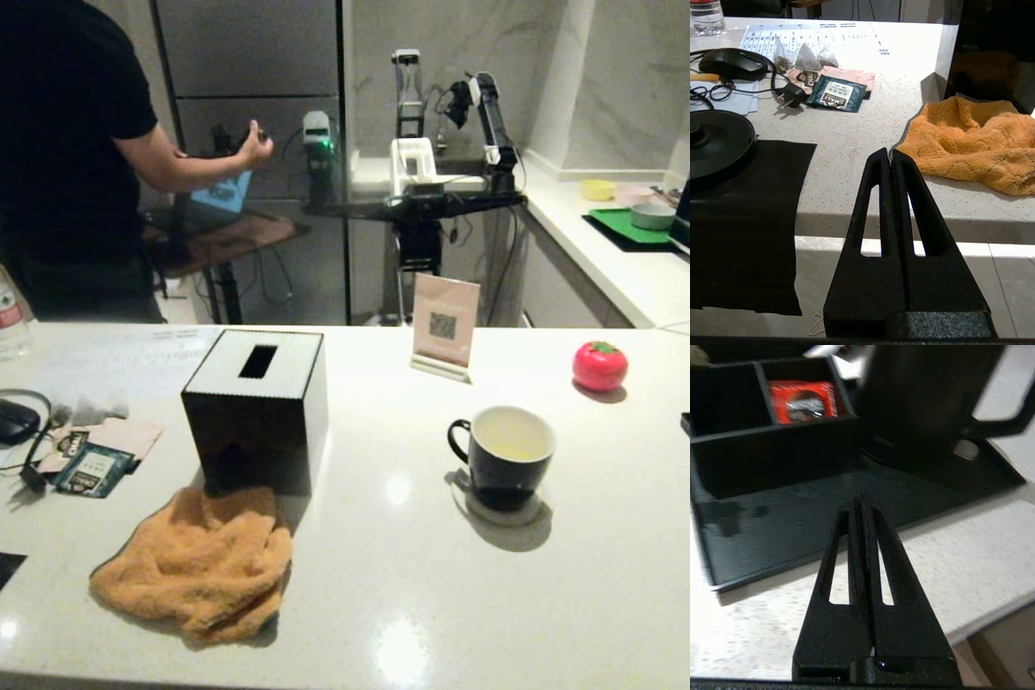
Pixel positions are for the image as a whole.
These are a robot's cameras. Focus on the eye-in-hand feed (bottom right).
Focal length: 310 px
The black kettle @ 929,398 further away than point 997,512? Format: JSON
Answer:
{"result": false}
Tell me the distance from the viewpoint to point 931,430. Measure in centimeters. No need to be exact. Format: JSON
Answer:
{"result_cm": 33}
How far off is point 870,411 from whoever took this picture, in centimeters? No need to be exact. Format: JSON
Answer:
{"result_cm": 34}
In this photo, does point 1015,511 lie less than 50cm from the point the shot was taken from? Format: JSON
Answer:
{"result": true}
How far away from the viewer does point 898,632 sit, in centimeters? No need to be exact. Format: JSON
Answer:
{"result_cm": 8}
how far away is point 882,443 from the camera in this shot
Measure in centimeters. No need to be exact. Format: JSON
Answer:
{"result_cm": 35}
